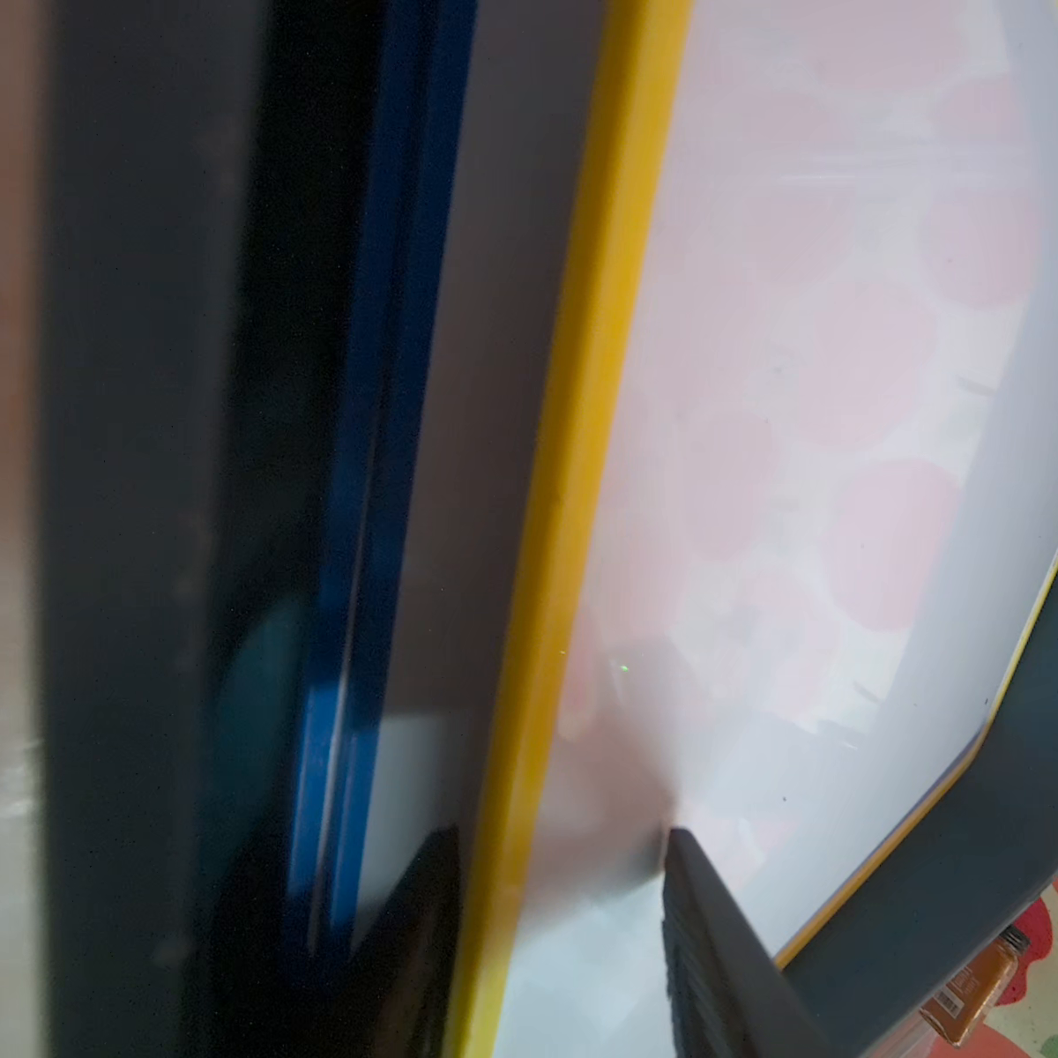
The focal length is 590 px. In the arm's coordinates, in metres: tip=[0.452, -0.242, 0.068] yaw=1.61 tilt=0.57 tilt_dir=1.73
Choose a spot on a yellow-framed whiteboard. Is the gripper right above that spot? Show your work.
Yellow-framed whiteboard: at (809, 440)
Spot straight below the gripper: (547, 828)
Gap right in the picture ≈ 0.039 m
Gap up in the picture ≈ 0.059 m
Picture right, in the arm's axes = (cos(yaw), sin(yaw)) = (cos(1.61), sin(1.61)) = (-0.039, 0.999)
Picture up, in the arm's axes = (-sin(yaw), cos(yaw)) = (-0.999, -0.039)
Move = gap right × picture right + gap up × picture up = 0.039 × (-0.039, 0.999) + 0.059 × (-0.999, -0.039) = (-0.060, 0.037) m
Target = tip + move = (0.452, -0.242) + (-0.060, 0.037) = (0.392, -0.205) m
Length of the move = √((-0.060)² + 0.037²) = 0.070 m
Lined up (within 0.02 m)? 0.070 ≥ 0.02, so no
